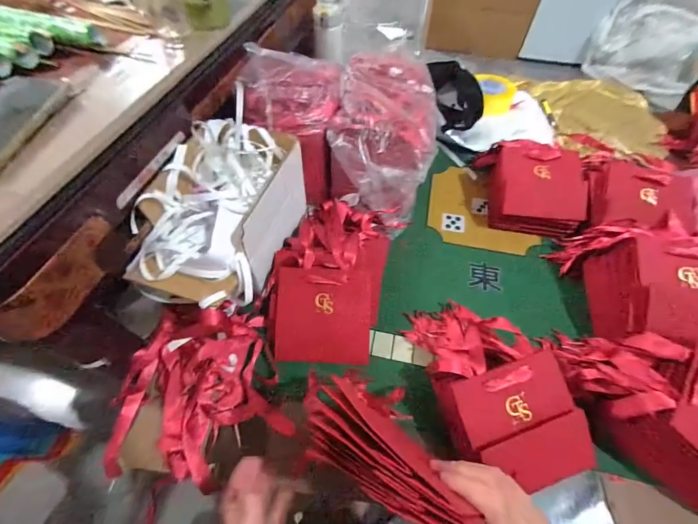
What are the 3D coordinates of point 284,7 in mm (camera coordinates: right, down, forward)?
(-132, -519, 664)

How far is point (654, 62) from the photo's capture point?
5.496 feet

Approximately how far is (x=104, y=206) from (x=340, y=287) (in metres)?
0.310

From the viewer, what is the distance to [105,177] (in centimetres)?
37.3

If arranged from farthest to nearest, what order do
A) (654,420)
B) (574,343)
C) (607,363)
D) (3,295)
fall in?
1. (574,343)
2. (607,363)
3. (654,420)
4. (3,295)

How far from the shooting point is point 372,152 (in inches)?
20.59

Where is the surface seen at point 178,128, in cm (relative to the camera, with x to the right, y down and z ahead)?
(-24.0, -18.7, 45.8)

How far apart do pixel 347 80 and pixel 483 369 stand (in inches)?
20.78

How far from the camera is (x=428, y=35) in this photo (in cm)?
207.6

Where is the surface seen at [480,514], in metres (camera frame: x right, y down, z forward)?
(0.090, 0.173, 0.222)

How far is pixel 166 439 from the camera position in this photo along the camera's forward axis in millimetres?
422

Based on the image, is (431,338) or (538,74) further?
(538,74)

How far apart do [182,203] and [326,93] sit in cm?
29.2

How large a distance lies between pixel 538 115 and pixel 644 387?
2.239 feet

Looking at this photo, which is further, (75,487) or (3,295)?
(75,487)

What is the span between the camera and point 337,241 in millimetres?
526

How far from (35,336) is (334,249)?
358 millimetres

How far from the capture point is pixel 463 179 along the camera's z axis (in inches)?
27.31

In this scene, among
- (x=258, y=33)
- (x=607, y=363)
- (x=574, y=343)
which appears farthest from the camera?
(x=258, y=33)

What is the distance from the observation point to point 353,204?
0.604 metres

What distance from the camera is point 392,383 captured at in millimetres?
472

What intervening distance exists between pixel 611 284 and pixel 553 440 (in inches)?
10.49

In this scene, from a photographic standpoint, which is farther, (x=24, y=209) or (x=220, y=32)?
(x=220, y=32)
